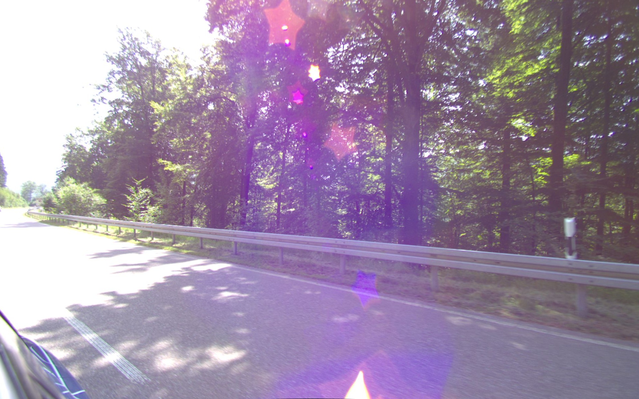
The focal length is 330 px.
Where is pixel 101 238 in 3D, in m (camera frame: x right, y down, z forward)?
(-9.97, 1.82, 15.56)

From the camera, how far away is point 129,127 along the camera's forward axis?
166ft

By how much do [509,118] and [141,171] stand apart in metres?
50.1

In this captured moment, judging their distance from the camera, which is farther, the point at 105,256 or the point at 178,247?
the point at 178,247

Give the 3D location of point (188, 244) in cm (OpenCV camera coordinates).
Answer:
(-483, 171, 1274)

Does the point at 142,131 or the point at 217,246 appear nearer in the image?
the point at 217,246

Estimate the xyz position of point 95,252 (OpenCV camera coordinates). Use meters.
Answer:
(-6.98, 1.69, 10.56)

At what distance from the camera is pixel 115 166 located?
49619mm

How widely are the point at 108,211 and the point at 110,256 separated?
4373 cm

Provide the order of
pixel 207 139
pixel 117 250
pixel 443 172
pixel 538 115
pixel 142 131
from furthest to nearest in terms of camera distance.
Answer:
pixel 142 131, pixel 207 139, pixel 443 172, pixel 538 115, pixel 117 250

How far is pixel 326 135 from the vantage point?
19801 mm

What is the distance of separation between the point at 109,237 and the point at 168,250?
6.23 metres

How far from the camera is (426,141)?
36.8 feet

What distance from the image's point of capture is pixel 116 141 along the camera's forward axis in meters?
49.8

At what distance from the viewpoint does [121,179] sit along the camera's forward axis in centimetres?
4842

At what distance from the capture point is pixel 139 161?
51607 mm

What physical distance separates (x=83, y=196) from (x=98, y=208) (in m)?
12.2

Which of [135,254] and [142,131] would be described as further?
[142,131]

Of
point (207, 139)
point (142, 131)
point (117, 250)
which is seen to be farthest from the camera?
point (142, 131)

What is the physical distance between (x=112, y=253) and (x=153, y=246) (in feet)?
5.62

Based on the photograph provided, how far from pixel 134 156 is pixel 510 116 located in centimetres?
4624

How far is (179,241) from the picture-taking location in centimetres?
1407

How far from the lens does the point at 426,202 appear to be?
23.5 metres
